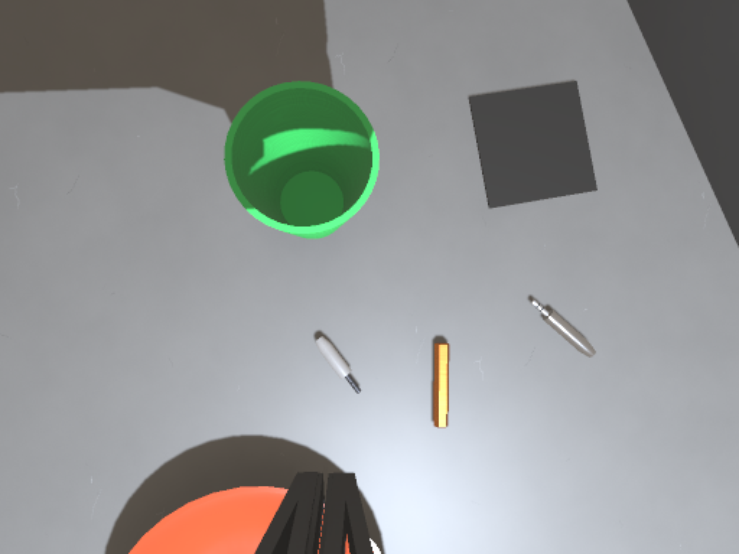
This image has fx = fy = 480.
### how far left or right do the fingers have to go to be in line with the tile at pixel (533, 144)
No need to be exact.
114 mm to the right.

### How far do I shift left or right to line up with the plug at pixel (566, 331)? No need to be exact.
133 mm to the right.

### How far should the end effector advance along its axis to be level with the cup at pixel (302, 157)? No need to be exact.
213 mm.

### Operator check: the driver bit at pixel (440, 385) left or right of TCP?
Right.

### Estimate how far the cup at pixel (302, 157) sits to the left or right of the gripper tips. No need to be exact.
34 mm to the left.

